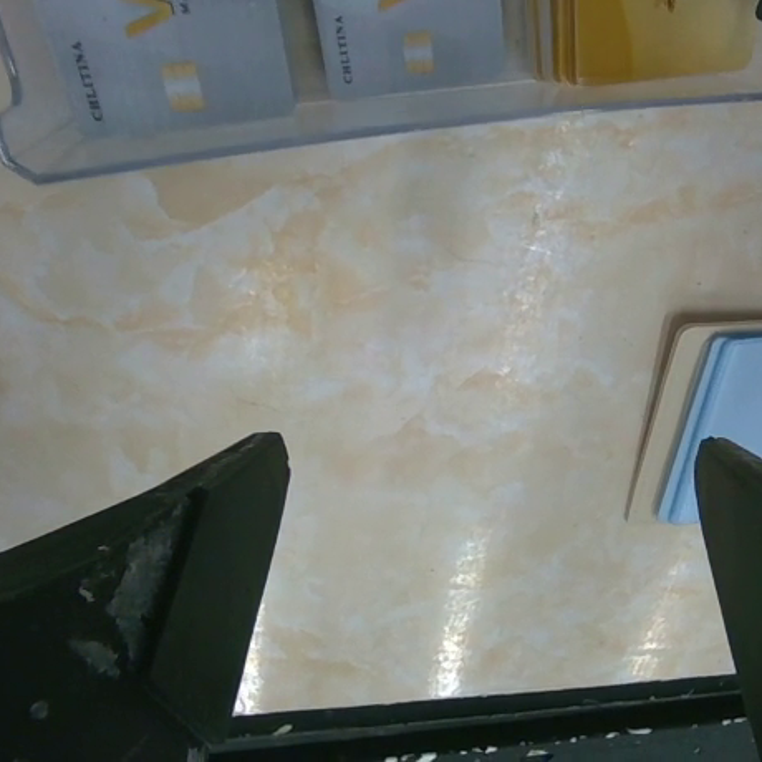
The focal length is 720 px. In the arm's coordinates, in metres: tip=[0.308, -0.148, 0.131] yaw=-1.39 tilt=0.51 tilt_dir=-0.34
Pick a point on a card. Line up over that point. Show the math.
Card: pixel (408, 17)
Where the gripper would land: (397, 285)
Offset right in the picture ~ 0.005 m
Offset up in the picture ~ 0.085 m
Picture right, in the arm's axes = (cos(yaw), sin(yaw)) = (cos(-1.39), sin(-1.39)) = (0.180, -0.984)
Picture up, in the arm's axes = (-sin(yaw), cos(yaw)) = (0.984, 0.180)
Move = offset right * picture right + offset up * picture up = 0.005 * (0.180, -0.984) + 0.085 * (0.984, 0.180) = (0.085, 0.010) m
Goal = tip + move = (0.308, -0.148) + (0.085, 0.010) = (0.393, -0.138) m
Distance to move = sqrt(0.085**2 + 0.010**2) = 0.086 m
Lined up before moving (within 0.02 m)? 0.086 >= 0.02, so no
